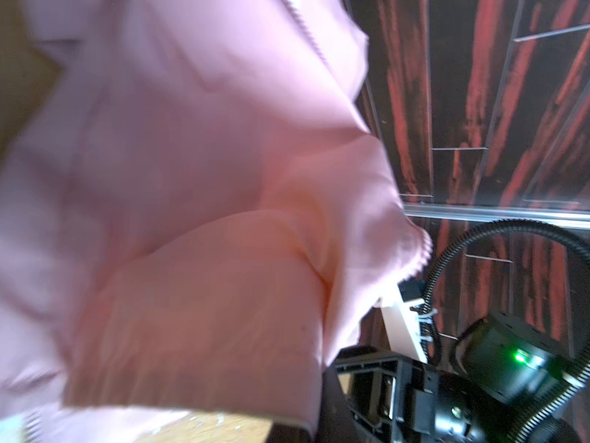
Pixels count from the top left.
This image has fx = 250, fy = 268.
distance from camera to pixel <31, 205>:
148 millimetres
depth at pixel <472, 177>:
618 millimetres
measured depth of pixel <116, 220>:
172 millimetres
pixel <516, 275> distance from viewpoint:
636 millimetres
farther from viewpoint pixel <417, 211> vs pixel <38, 47>:
pixel <417, 211>
lens-to-pixel <30, 230> distance:
148 millimetres
pixel <417, 211> ↔ pixel <516, 275> distance:
307 millimetres
